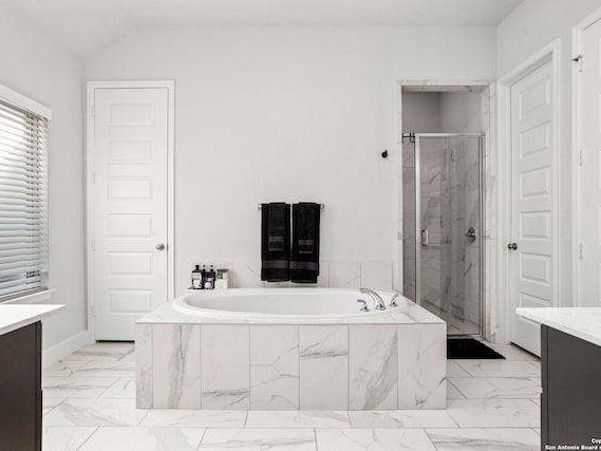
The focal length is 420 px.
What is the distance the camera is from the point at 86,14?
2948mm

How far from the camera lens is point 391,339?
2.22 m

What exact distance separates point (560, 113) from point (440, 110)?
178 centimetres

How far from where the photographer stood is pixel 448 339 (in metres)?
3.49

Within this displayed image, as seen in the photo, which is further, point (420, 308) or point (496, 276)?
point (496, 276)

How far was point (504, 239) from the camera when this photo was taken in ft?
11.0

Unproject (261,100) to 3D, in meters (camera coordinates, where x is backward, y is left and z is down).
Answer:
(-3.40, 0.32, -1.01)

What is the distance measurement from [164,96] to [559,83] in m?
2.82

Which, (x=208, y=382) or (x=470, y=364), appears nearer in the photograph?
(x=208, y=382)

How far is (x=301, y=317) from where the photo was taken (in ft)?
7.41

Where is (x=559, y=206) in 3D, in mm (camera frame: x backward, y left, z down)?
(-2673, -1638, -120)

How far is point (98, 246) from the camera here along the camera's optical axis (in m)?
3.41

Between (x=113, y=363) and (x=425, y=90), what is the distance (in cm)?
322

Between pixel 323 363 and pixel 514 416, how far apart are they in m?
0.98

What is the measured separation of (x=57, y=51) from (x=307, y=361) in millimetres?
2831

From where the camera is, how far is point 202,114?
3403 millimetres

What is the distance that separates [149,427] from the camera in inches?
78.9

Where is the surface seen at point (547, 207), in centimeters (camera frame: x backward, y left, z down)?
(-285, -167, -12)

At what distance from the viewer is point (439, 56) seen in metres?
3.42

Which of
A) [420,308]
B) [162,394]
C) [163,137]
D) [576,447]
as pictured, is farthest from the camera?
[163,137]

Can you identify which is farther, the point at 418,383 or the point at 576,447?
the point at 418,383

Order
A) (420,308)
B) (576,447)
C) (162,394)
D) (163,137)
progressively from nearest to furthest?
1. (576,447)
2. (162,394)
3. (420,308)
4. (163,137)

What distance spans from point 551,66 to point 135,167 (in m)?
3.11
